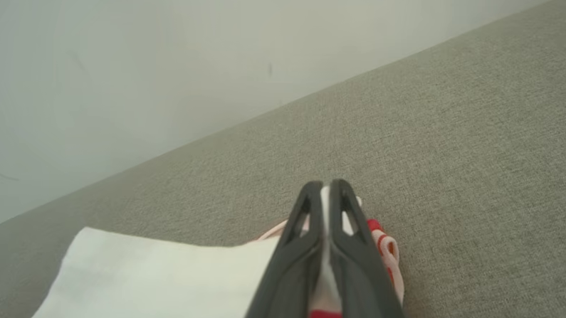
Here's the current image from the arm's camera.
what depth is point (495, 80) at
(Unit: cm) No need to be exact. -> Around 22 centimeters.
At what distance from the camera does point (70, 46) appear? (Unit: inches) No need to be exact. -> Around 19 inches.
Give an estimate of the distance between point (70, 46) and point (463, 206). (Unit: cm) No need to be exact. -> Around 50 centimeters.
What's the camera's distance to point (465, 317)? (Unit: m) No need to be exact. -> Around 0.13 meters.
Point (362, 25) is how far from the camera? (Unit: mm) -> Around 416 millimeters.
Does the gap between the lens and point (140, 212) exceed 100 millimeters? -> Yes.
